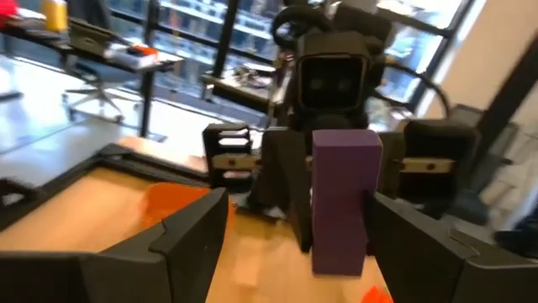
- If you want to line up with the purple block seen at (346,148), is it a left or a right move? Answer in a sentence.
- To bring the tool in line with the purple block seen at (346,148), nudge it right.
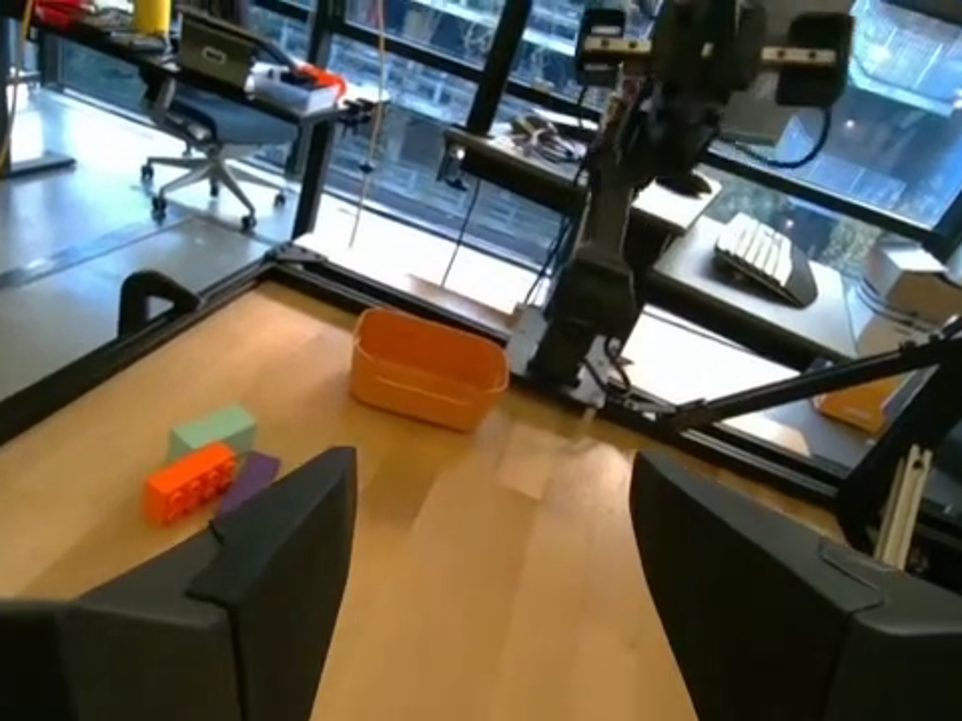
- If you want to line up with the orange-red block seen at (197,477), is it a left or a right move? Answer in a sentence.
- To bring the tool in line with the orange-red block seen at (197,477), nudge it left.
